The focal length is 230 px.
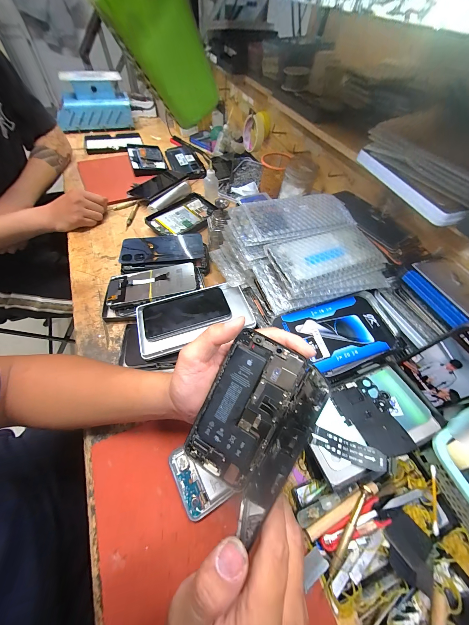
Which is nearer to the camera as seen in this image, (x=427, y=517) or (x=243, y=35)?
(x=427, y=517)

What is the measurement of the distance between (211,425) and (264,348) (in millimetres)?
92

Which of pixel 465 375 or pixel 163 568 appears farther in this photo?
pixel 465 375

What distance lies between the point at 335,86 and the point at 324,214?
0.878 ft

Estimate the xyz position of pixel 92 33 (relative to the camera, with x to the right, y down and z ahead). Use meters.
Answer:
(-0.674, -1.322, 1.079)

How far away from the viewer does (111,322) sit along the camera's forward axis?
39.2cm

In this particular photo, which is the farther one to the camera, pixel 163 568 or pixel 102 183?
pixel 102 183

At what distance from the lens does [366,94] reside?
1.316ft

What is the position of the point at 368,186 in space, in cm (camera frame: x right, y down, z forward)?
(25.0, -23.7, 42.8)

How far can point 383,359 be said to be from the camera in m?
0.347

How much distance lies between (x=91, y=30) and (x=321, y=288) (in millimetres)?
1694

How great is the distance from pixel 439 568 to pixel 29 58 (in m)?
2.386

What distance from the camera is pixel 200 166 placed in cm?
68.2

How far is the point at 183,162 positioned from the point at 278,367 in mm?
728

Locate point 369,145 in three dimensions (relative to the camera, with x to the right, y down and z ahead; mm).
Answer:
(200, -248, 338)

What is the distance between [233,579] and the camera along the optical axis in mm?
134

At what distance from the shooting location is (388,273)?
0.376 m

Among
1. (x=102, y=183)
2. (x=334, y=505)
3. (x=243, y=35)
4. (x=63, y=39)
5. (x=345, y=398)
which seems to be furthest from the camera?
(x=63, y=39)

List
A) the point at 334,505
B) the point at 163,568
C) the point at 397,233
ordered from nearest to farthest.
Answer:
the point at 163,568, the point at 334,505, the point at 397,233

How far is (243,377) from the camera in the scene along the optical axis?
21.7 centimetres

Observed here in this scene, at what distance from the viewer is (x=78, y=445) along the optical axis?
416 millimetres

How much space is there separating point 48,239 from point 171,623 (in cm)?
76.9

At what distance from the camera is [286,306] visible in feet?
1.045
